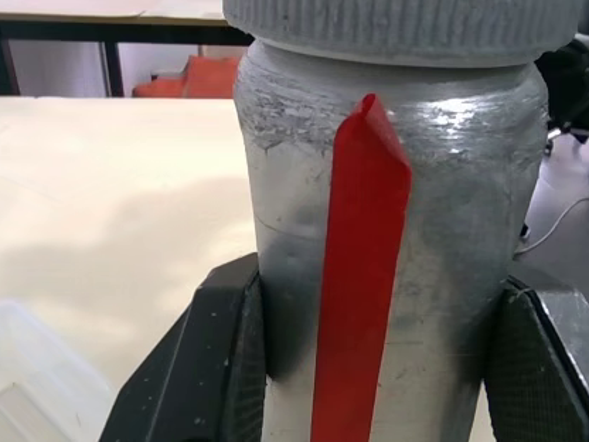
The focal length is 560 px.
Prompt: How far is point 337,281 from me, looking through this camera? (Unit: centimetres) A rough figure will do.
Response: 7 cm

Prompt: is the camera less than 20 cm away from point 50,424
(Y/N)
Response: N

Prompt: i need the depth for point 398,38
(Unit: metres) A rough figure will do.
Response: 0.06 m

